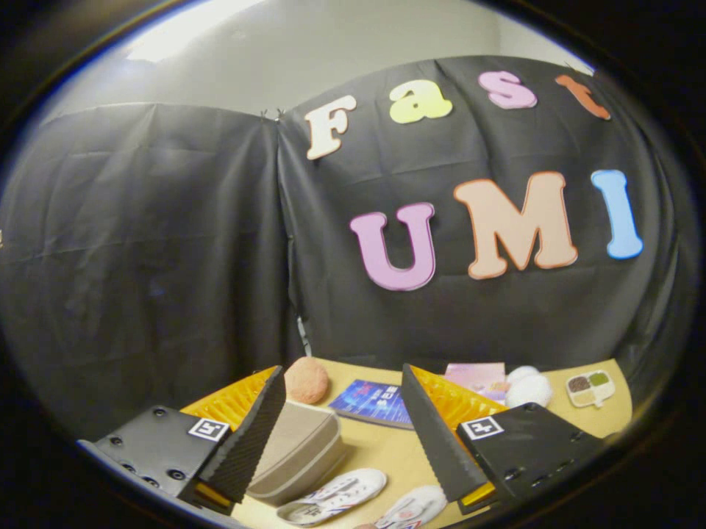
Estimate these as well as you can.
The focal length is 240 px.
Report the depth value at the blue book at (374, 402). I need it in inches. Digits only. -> 20.1
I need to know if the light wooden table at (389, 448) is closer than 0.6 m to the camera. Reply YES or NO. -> YES
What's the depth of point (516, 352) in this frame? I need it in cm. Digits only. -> 61.0
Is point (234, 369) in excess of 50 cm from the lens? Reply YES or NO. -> YES
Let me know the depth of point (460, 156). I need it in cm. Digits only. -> 67.7
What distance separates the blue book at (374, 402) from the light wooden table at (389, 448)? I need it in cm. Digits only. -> 16.2
